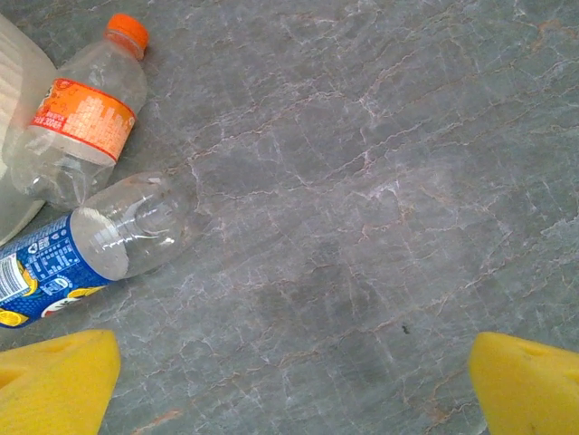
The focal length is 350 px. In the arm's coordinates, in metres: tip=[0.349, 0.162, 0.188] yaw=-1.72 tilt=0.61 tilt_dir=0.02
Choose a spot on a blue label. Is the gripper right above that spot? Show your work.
Blue label: pixel (45, 274)
Going straight down, the gripper lands at: (321, 295)
Error right in the picture: about -0.170 m
Error up in the picture: about 0.017 m
Picture right, in the arm's axes = (cos(yaw), sin(yaw)) = (cos(-1.72), sin(-1.72)) = (-0.149, -0.989)
Picture up, in the arm's axes = (-sin(yaw), cos(yaw)) = (0.989, -0.149)
Move = error right * picture right + error up * picture up = -0.170 * (-0.149, -0.989) + 0.017 * (0.989, -0.149) = (0.042, 0.166) m
New position = tip + move = (0.349, 0.162) + (0.042, 0.166) = (0.391, 0.328) m
Distance to move = sqrt(0.042^2 + 0.166^2) = 0.171 m
Lined up (within 0.02 m)? 0.171 >= 0.02, so no
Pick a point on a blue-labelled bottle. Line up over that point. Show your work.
Blue-labelled bottle: pixel (136, 226)
Going straight down, the gripper lands at: (321, 295)
Error right in the picture: about -0.118 m
Error up in the picture: about 0.048 m
Picture right, in the arm's axes = (cos(yaw), sin(yaw)) = (cos(-1.72), sin(-1.72)) = (-0.149, -0.989)
Picture up, in the arm's axes = (-sin(yaw), cos(yaw)) = (0.989, -0.149)
Move = error right * picture right + error up * picture up = -0.118 * (-0.149, -0.989) + 0.048 * (0.989, -0.149) = (0.065, 0.110) m
New position = tip + move = (0.349, 0.162) + (0.065, 0.110) = (0.414, 0.272) m
Distance to move = sqrt(0.065^2 + 0.110^2) = 0.128 m
Lined up before the move (within 0.02 m)? 0.128 >= 0.02, so no
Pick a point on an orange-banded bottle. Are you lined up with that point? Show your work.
Orange-banded bottle: pixel (63, 159)
Going straight down, the gripper lands at: (321, 295)
Error right in the picture: about -0.172 m
Error up in the picture: about 0.093 m
Picture right, in the arm's axes = (cos(yaw), sin(yaw)) = (cos(-1.72), sin(-1.72)) = (-0.149, -0.989)
Picture up, in the arm's axes = (-sin(yaw), cos(yaw)) = (0.989, -0.149)
Move = error right * picture right + error up * picture up = -0.172 * (-0.149, -0.989) + 0.093 * (0.989, -0.149) = (0.118, 0.156) m
New position = tip + move = (0.349, 0.162) + (0.118, 0.156) = (0.467, 0.318) m
Distance to move = sqrt(0.118^2 + 0.156^2) = 0.196 m
Lined up (within 0.02 m)? 0.196 >= 0.02, so no
